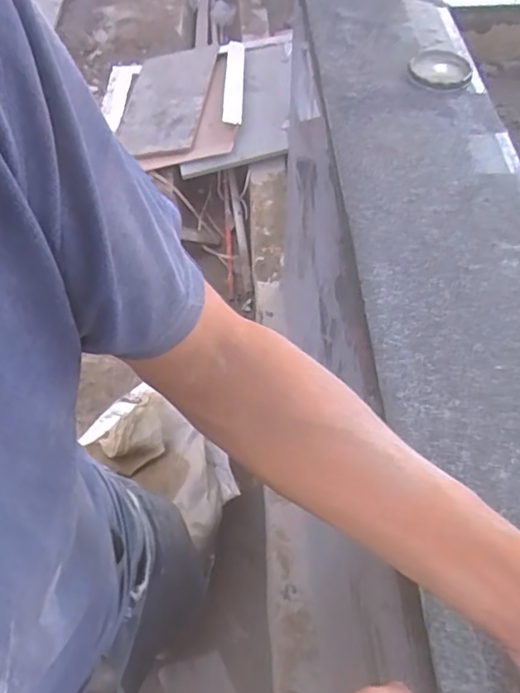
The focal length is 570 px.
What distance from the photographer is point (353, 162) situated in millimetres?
712

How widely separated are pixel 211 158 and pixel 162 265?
2.321 m

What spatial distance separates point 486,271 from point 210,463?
1211mm

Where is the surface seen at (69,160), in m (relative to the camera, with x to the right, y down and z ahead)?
(-0.070, -0.069, 0.208)

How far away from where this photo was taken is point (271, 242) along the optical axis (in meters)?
2.068

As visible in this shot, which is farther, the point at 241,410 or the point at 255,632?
the point at 255,632

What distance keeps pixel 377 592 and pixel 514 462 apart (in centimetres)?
94.8

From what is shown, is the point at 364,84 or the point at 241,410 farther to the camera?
the point at 364,84

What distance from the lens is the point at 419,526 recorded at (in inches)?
13.04

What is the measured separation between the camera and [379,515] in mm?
336

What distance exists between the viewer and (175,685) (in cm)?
149.5

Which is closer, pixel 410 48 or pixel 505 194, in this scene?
pixel 505 194

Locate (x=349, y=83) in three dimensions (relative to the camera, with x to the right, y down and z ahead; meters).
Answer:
(0.128, -0.376, 0.798)

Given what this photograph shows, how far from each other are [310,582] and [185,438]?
514 millimetres

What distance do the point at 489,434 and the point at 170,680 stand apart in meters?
1.353

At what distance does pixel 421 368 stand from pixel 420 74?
508mm

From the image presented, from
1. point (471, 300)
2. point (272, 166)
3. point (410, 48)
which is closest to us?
point (471, 300)

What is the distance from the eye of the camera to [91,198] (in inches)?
8.47

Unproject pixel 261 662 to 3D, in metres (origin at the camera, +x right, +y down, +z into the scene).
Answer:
(0.003, 0.821, 1.497)

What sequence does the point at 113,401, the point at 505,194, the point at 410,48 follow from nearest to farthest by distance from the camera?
the point at 505,194, the point at 410,48, the point at 113,401

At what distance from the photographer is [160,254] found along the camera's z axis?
0.858 feet

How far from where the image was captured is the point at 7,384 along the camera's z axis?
8.52 inches

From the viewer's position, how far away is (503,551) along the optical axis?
324 mm
